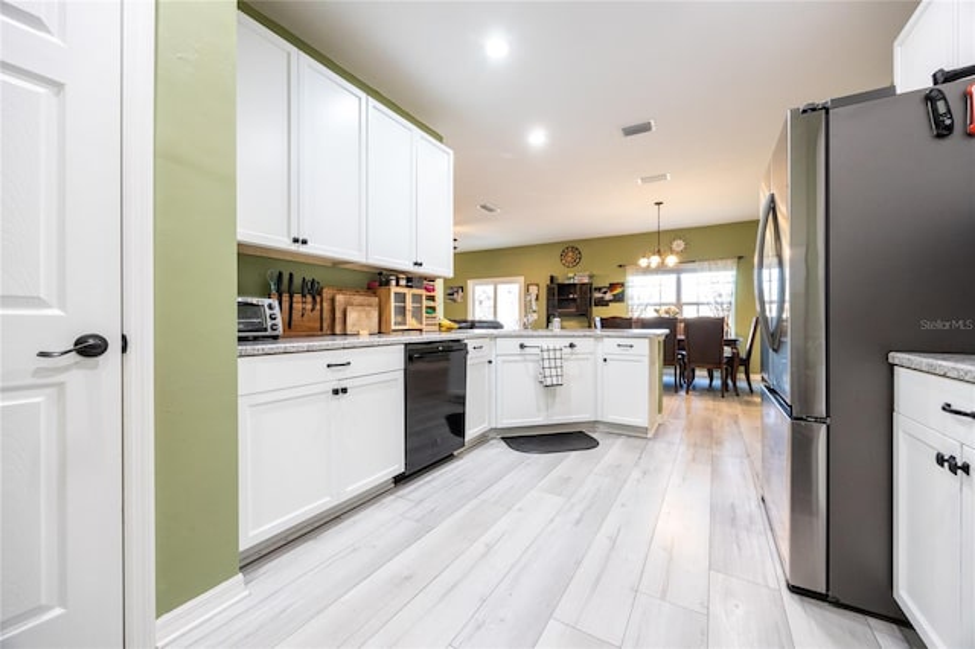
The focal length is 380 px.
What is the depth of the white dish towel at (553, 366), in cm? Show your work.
Edge pixels: (551, 345), (551, 387)
Real size ≈ 34.9 cm
Size in the image = 387 - 345 = 42 px
Depth = focal length · real size / size in the image = 380 · 34.9 / 42 = 315.8 cm
